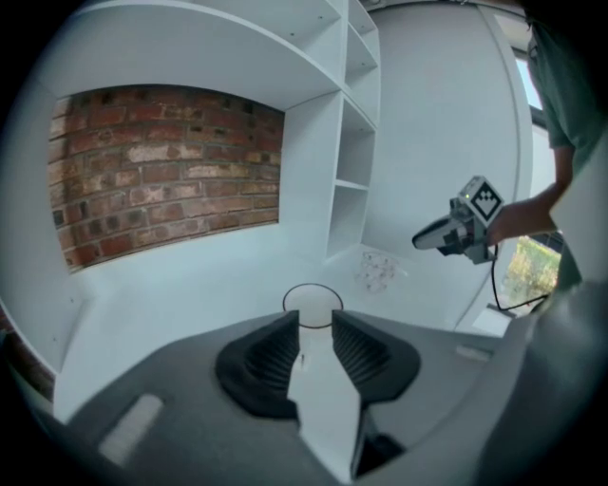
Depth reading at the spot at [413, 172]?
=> about 63.2 cm
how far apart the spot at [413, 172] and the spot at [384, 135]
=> about 28.0 cm
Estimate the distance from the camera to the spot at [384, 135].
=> about 66.9 cm
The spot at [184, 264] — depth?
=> about 32.7 cm
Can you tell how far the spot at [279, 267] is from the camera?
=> about 40.7 cm
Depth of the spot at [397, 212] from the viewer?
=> about 74.3 cm
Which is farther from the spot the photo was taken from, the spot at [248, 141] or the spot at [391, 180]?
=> the spot at [391, 180]
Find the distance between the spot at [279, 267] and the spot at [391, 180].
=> about 76.5 cm
